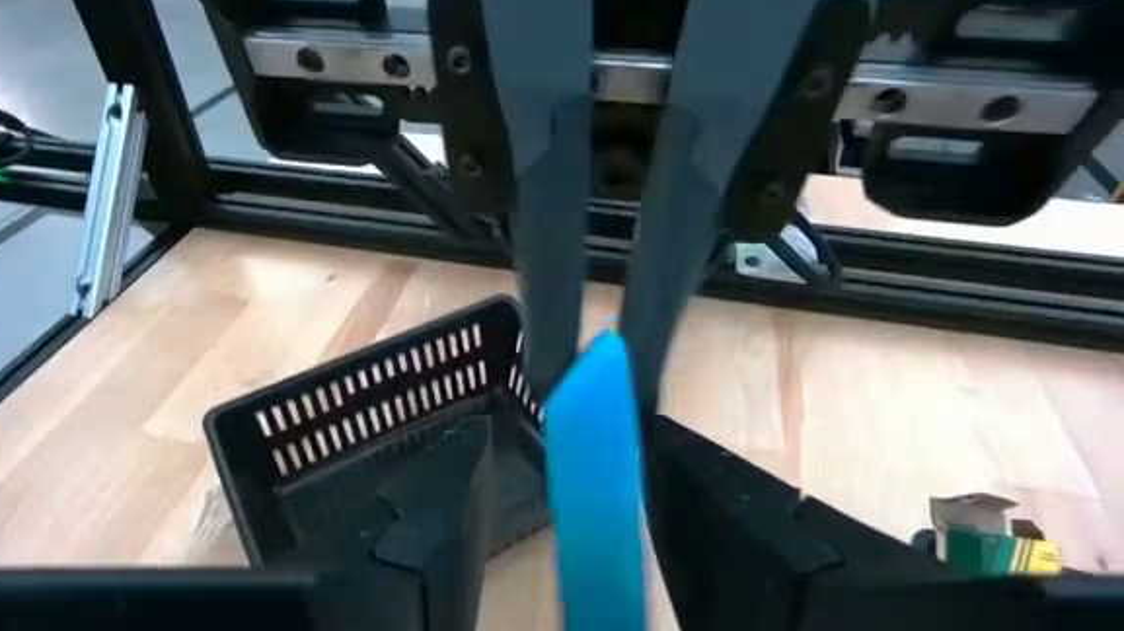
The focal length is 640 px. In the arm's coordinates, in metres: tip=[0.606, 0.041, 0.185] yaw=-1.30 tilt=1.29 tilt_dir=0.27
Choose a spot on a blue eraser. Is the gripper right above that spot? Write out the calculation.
Blue eraser: pixel (589, 408)
Spot straight below the gripper: (566, 441)
Offset right in the image ≈ 0.001 m
Offset up in the image ≈ -0.015 m, ignoring height (the point only appears above the landing spot because of the viewpoint)
Image right, in the arm's axes = (cos(yaw), sin(yaw)) = (cos(-1.30), sin(-1.30)) = (0.267, -0.964)
Image up, in the arm's axes = (-sin(yaw), cos(yaw)) = (0.964, 0.267)
Move = offset right · image right + offset up · image up = 0.001 · (0.267, -0.964) + (-0.015) · (0.964, 0.267) = (-0.014, -0.005) m
New position = tip + move = (0.606, 0.041) + (-0.014, -0.005) = (0.592, 0.036) m
Length of the move = √((-0.014)² + (-0.005)²) = 0.015 m
Lined up (within 0.02 m)? 0.015 < 0.02, so yes
